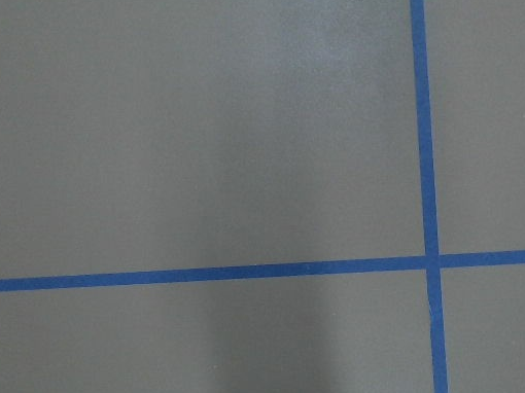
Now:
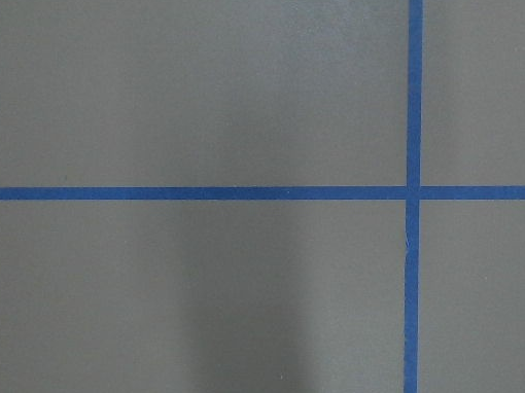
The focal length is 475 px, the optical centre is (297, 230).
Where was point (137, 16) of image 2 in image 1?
[151, 106]
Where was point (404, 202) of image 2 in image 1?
[424, 271]
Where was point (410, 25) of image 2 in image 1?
[417, 98]
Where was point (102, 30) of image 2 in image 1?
[118, 120]
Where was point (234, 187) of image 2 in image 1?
[255, 266]
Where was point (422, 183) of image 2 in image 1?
[441, 252]
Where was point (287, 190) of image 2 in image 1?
[308, 266]
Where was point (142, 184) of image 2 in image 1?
[164, 268]
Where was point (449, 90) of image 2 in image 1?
[461, 158]
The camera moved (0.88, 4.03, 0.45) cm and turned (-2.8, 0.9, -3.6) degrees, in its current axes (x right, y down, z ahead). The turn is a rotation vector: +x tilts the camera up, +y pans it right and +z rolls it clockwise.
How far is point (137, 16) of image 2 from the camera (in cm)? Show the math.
In image 1: (151, 106)
Lens distortion: small
With the camera's turn undone = (151, 106) rotated by (2.8, -0.9, 3.6) degrees = (150, 71)
Parallax in y = 71 − 16 = 55 px
Pixels from centre = 71 − 230 = -159 px
Depth = (focal length × move down − pixels from centre × move ahead) / parallax = (475 × 4.03 − (-159) × 0.45) / 55 = (1914.25 − (-71.55)) / 55 = 1985.8 / 55 = 36.1 cm
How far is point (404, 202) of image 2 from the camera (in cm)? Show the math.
In image 1: (424, 271)
Lens distortion: small
With the camera's turn undone = (424, 271) rotated by (2.8, -0.9, 3.6) degrees = (414, 255)
Parallax in y = 255 − 202 = 53 px
Pixels from centre = 255 − 230 = 25 px
Depth = (focal length × move down − pixels from centre × move ahead) / parallax = (475 × 4.03 − 25 × 0.45) / 53 = (1914.25 − 11.25) / 53 = 1903 / 53 = 35.9 cm
